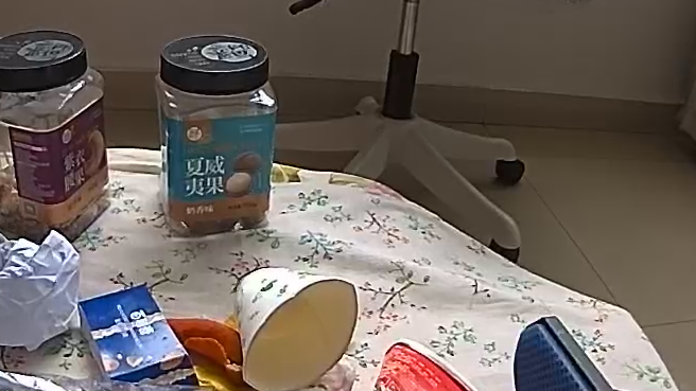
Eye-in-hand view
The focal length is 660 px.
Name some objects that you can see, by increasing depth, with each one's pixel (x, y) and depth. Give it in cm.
small blue box: [131, 337], 43.0 cm
plastic jar: [218, 104], 52.8 cm

